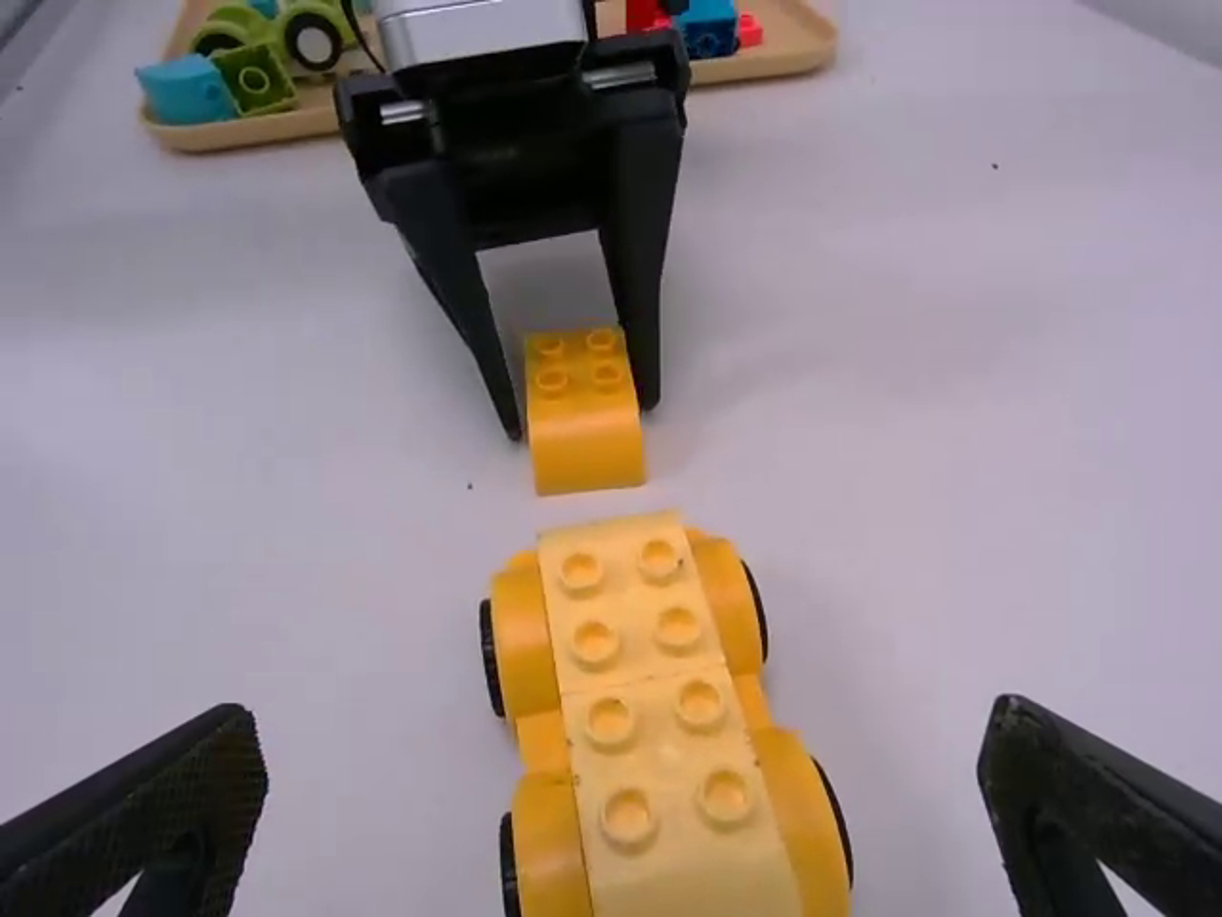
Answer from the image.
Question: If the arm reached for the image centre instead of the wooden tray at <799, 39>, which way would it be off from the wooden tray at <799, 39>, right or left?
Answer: Left

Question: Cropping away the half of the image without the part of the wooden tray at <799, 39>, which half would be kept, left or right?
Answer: Right

